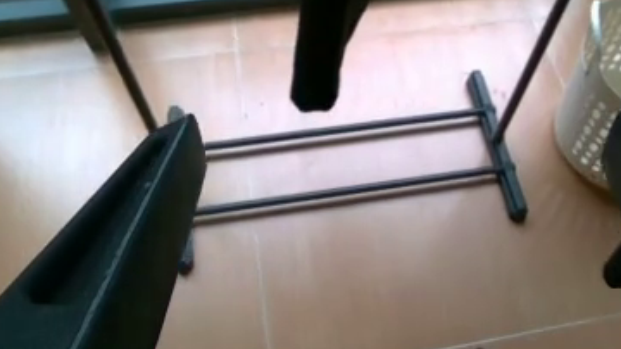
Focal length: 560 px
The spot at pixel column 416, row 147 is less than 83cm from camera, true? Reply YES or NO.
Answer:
NO.
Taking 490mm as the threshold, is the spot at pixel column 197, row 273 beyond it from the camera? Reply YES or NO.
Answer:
YES.
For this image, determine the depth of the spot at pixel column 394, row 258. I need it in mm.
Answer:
Around 1199mm.
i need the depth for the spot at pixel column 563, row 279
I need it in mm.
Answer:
Around 1155mm.
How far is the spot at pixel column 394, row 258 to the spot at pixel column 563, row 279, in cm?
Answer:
Around 36.5cm.
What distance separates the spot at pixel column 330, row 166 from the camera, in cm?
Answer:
Around 130.9cm.
